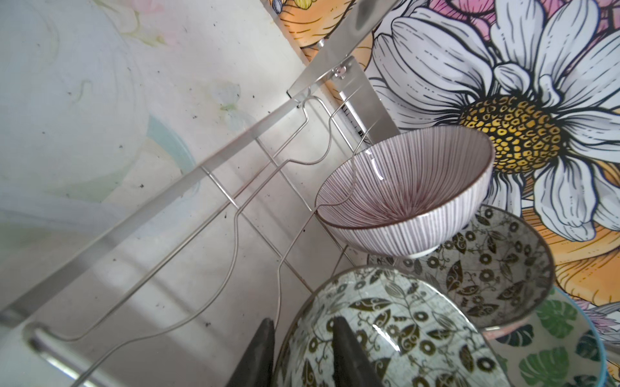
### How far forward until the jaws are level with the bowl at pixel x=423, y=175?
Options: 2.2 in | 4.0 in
4.0 in

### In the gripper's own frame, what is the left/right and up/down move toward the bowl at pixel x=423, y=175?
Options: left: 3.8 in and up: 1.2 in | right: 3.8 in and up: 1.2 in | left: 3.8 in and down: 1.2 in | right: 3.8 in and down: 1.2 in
right: 3.8 in and up: 1.2 in

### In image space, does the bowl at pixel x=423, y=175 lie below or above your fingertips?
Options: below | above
above

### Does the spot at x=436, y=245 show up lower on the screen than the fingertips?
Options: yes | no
no

